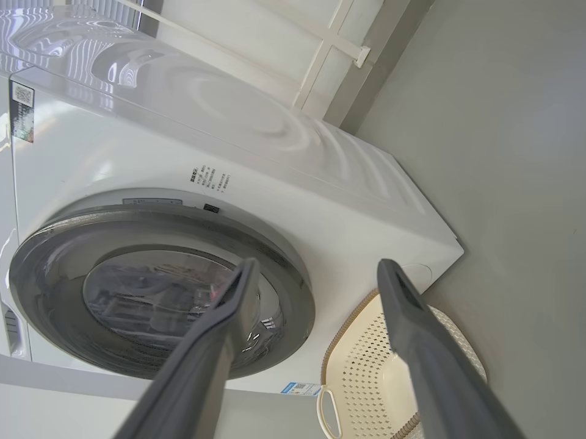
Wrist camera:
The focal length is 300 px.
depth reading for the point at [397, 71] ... 104.1 cm
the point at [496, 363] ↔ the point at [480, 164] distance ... 37.5 cm
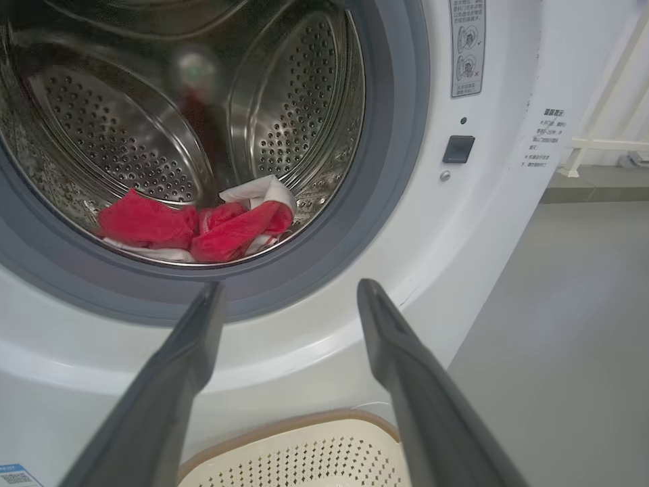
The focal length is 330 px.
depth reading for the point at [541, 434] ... 59.2 cm
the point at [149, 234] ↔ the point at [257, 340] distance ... 15.1 cm
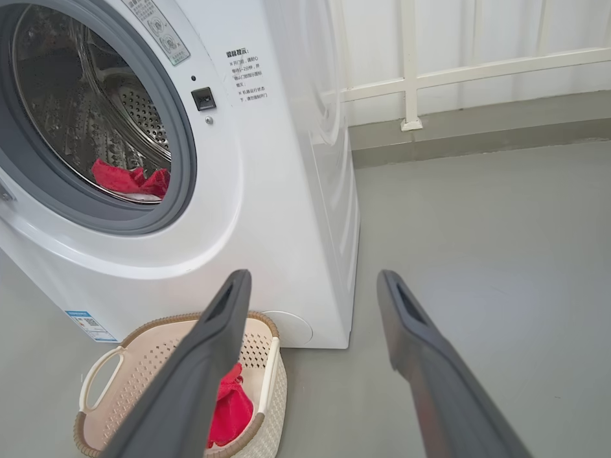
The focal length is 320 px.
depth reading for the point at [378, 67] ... 112.1 cm
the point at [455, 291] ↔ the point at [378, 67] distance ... 84.5 cm
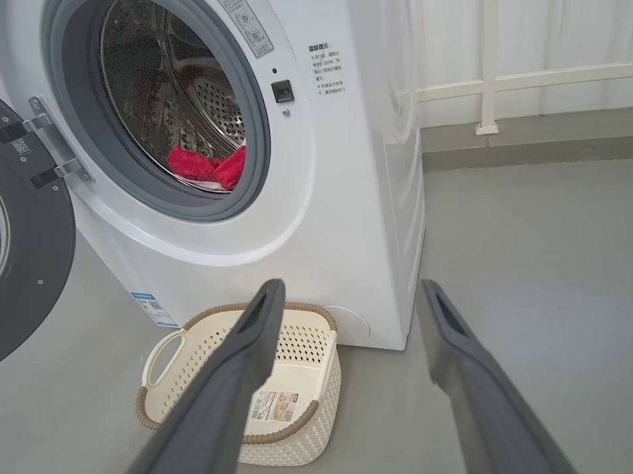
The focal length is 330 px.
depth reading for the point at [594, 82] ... 101.7 cm
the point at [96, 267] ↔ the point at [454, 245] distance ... 118.1 cm
